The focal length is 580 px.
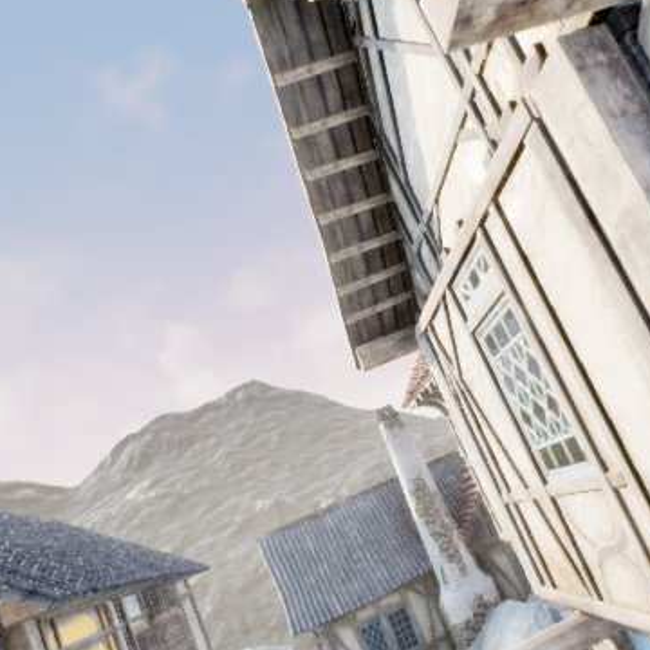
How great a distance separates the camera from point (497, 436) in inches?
195

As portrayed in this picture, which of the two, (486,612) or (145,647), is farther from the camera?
(486,612)

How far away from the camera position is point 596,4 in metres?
2.40

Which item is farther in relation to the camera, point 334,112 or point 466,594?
point 466,594

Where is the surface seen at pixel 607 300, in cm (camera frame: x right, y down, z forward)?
(144, -12, 282)

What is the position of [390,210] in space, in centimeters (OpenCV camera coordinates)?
(73, -117, 623)

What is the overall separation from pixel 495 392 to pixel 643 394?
6.01 feet

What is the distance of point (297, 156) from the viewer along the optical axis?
586 cm

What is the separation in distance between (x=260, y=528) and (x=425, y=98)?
72.3 meters

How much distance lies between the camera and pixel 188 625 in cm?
1417

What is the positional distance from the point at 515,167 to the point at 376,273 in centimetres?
318

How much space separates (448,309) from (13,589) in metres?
4.65

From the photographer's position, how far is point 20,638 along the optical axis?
5974mm

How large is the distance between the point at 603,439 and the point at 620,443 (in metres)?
0.19

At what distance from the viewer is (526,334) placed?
371 centimetres

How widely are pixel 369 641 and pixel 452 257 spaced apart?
1518cm

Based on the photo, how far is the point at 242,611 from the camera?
49095 millimetres

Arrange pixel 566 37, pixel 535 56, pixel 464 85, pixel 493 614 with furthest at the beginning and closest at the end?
pixel 493 614 > pixel 464 85 > pixel 535 56 > pixel 566 37

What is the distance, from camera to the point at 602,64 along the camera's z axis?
2569mm

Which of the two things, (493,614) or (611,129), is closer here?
(611,129)

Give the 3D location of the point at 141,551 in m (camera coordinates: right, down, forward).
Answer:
(-4.73, 6.02, 15.17)

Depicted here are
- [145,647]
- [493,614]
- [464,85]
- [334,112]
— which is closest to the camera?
[464,85]

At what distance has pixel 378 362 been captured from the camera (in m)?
6.55
